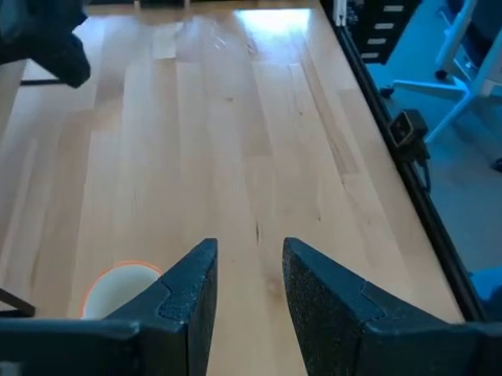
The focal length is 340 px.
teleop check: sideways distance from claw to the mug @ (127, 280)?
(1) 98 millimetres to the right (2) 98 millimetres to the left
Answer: 2
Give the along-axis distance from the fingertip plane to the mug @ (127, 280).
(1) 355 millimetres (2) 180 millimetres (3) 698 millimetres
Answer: 2
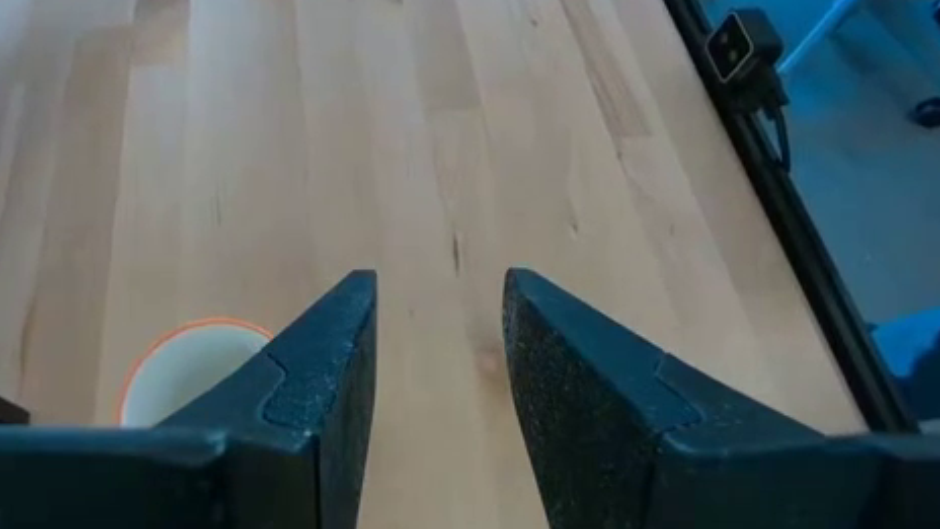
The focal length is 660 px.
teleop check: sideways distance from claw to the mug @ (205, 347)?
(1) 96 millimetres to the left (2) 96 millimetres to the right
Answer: 1
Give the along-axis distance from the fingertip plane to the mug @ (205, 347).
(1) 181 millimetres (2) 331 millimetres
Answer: 1
